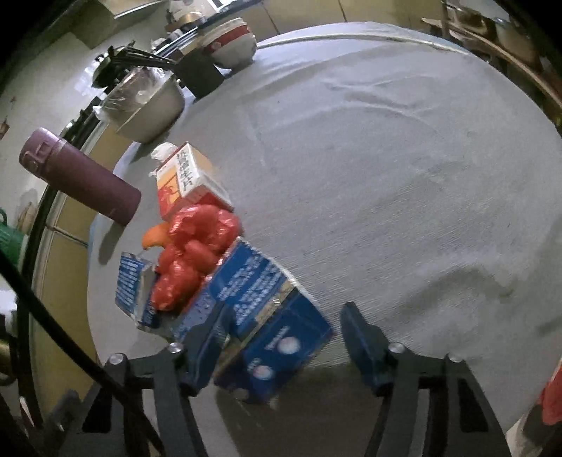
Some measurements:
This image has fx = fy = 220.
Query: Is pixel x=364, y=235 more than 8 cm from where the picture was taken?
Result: yes
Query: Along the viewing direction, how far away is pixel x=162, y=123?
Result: around 34.0 cm
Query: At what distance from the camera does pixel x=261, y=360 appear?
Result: around 11.3 cm
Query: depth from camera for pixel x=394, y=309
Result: around 11.6 cm
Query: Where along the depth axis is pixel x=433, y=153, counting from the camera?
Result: around 13.5 cm
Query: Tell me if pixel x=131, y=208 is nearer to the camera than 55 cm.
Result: yes
